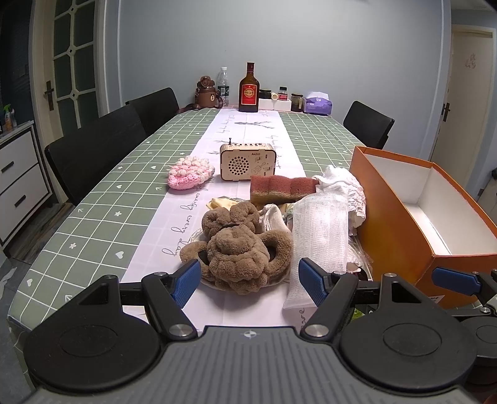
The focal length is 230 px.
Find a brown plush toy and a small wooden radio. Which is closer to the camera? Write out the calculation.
Brown plush toy: pixel (242, 261), depth ≈ 24.0 cm
Small wooden radio: pixel (242, 160), depth ≈ 46.6 cm
Comparison: 24.0 < 46.6
Answer: brown plush toy
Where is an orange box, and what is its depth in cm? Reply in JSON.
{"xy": [421, 197], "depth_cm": 43.7}
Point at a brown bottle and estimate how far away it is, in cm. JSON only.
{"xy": [249, 84], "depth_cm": 99.4}
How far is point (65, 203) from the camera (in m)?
1.56
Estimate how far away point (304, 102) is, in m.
1.14
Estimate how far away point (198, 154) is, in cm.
60.4
